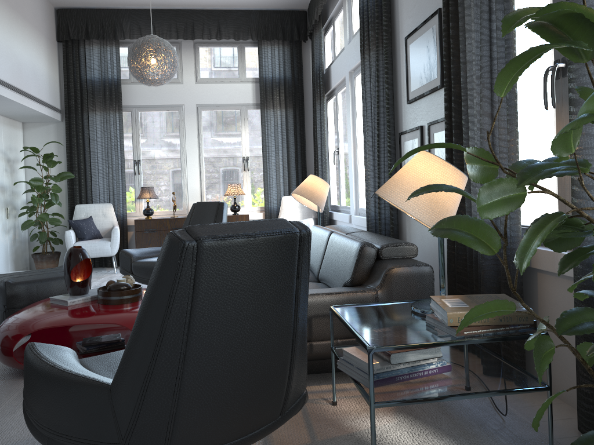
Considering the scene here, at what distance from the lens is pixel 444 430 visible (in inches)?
73.1

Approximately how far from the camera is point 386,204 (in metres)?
3.96

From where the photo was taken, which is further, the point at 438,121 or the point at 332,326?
the point at 438,121

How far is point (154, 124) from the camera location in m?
6.78

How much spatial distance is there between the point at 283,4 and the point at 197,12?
1115 millimetres

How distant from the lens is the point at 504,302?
1134mm

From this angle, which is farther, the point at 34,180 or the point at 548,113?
the point at 34,180

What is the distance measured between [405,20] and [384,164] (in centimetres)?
105

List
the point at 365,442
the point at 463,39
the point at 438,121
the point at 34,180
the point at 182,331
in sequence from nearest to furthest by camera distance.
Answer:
1. the point at 182,331
2. the point at 365,442
3. the point at 463,39
4. the point at 438,121
5. the point at 34,180

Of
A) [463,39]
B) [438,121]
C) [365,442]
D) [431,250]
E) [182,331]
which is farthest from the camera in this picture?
[431,250]

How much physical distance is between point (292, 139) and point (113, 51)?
2.56 meters

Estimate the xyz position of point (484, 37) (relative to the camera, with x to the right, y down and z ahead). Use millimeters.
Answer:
(836, -733, 2296)

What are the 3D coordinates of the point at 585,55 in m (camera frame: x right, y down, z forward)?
(0.56, -0.28, 1.00)

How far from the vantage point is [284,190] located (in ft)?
22.6

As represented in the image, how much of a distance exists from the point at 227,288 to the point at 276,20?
618 centimetres

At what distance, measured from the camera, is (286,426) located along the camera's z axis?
1925 mm

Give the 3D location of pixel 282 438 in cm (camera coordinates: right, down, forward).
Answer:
(-5, 85, 184)

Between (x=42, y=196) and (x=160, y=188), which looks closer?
(x=42, y=196)

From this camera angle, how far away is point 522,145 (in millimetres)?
2370

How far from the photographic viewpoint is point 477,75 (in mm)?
2363

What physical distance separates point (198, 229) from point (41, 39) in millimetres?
5832

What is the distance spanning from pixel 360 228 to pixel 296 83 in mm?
2705

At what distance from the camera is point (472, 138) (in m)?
2.53
